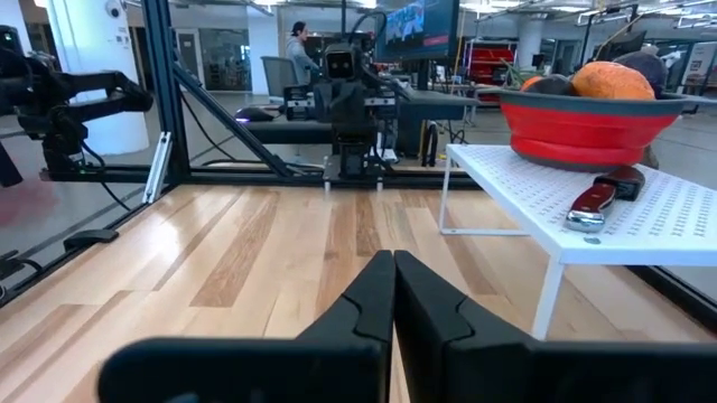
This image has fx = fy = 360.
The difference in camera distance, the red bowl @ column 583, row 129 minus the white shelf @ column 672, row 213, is 8 centimetres.
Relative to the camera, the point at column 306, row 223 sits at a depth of 59 centimetres.
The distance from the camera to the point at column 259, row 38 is 386 centimetres.
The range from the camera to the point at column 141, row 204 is 63 centimetres.
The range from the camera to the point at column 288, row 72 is 300 centimetres.
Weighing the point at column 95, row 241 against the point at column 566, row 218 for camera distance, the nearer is the point at column 566, row 218.
